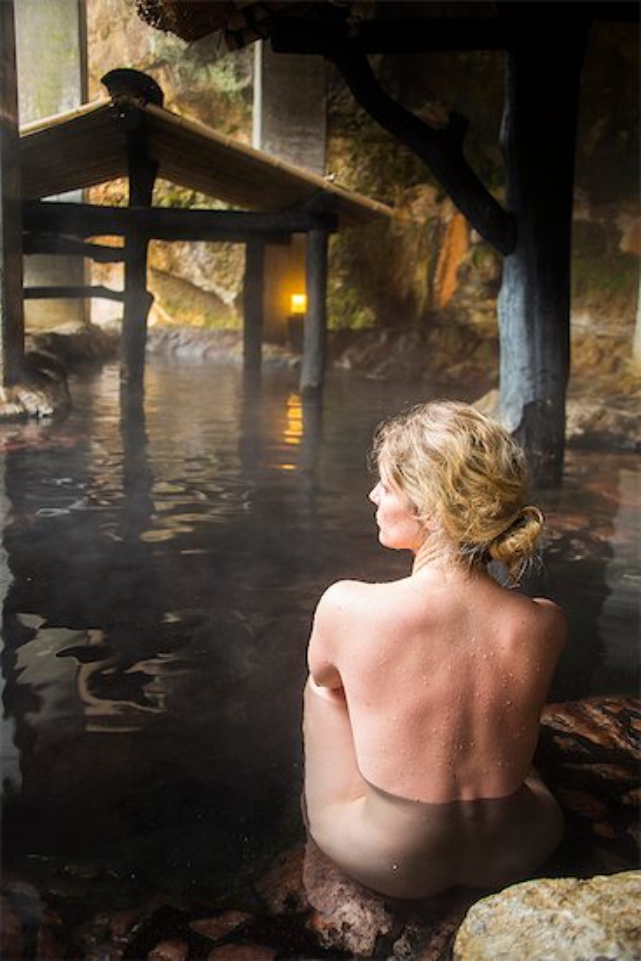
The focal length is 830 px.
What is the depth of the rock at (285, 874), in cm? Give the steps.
Edge pixels: (299, 842), (298, 912)
Actual size ≈ 13.6 cm
Size in pixels = √((299 − 298)² + (912 − 842)²) = 70 px
Depth = focal length × actual size ÷ size in pixels = 830 × 13.6 ÷ 70 = 161.3 cm
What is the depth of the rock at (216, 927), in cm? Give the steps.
Edge pixels: (193, 932), (250, 917)
Actual size ≈ 10.7 cm
Size in pixels = √((250 − 193)² + (932 − 917)²) = 59 px
Depth = focal length × actual size ÷ size in pixels = 830 × 10.7 ÷ 59 = 150.5 cm
